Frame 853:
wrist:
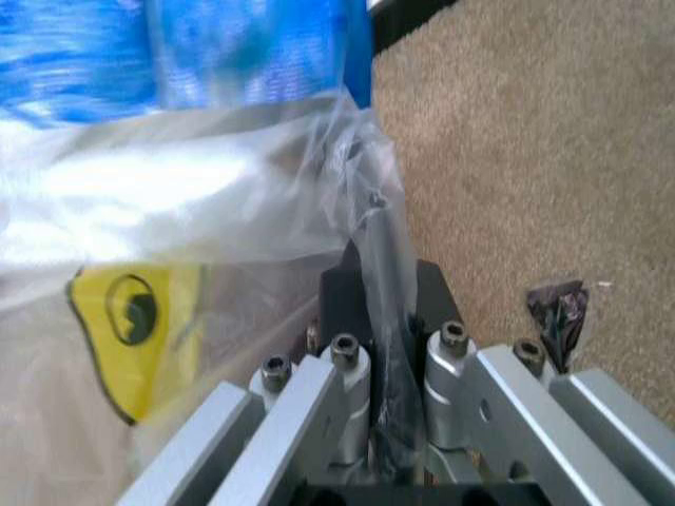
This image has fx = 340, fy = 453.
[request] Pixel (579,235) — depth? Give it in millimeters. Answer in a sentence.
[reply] From the viewpoint of this photo, pixel (579,235) is 298 mm away.
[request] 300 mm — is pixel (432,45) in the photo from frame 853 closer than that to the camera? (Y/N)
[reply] N.
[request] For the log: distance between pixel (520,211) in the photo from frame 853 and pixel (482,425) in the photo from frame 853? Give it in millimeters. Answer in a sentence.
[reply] In the real scene, pixel (520,211) in the photo from frame 853 and pixel (482,425) in the photo from frame 853 are separated by 294 mm, point to point.
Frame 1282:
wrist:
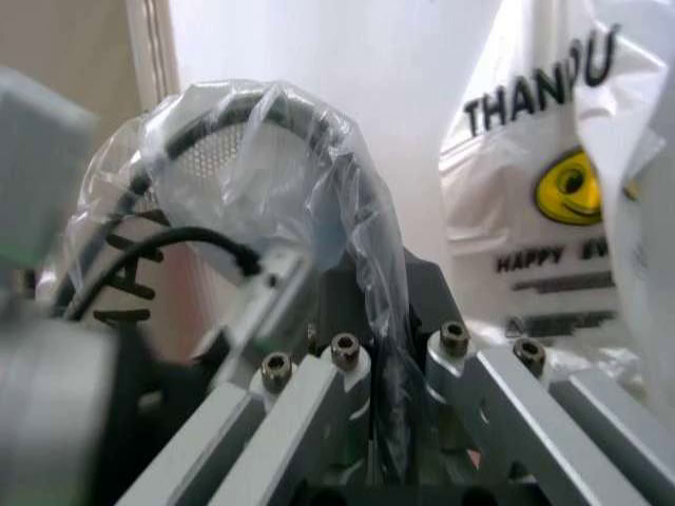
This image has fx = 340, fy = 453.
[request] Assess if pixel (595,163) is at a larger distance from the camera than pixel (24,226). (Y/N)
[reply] Y.
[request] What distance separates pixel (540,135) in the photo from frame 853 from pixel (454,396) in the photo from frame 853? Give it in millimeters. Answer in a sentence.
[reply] The distance from pixel (540,135) in the photo from frame 853 to pixel (454,396) in the photo from frame 853 is 326 mm.
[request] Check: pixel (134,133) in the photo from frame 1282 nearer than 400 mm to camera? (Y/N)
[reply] Y.
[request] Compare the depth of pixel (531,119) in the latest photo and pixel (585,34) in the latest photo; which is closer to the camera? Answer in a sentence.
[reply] From the camera's viewpoint, the closer of pixel (531,119) in the latest photo and pixel (585,34) in the latest photo is pixel (585,34) in the latest photo.
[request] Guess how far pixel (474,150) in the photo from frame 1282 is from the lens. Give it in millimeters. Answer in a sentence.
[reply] The scene depth at pixel (474,150) in the photo from frame 1282 is 411 mm.
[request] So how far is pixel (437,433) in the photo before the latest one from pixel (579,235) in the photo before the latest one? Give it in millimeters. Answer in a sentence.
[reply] The straight-line distance between pixel (437,433) in the photo before the latest one and pixel (579,235) in the photo before the latest one is 283 mm.
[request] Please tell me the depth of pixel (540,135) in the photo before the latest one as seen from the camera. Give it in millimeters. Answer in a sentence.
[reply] As far as I can tell, pixel (540,135) in the photo before the latest one is 338 mm from the camera.
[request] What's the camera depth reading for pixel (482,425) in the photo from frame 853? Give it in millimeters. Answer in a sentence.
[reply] The distance from the camera to pixel (482,425) in the photo from frame 853 is 80 mm.
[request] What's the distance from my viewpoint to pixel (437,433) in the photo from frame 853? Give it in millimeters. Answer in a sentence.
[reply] Along the camera's viewing axis, pixel (437,433) in the photo from frame 853 is 94 mm out.
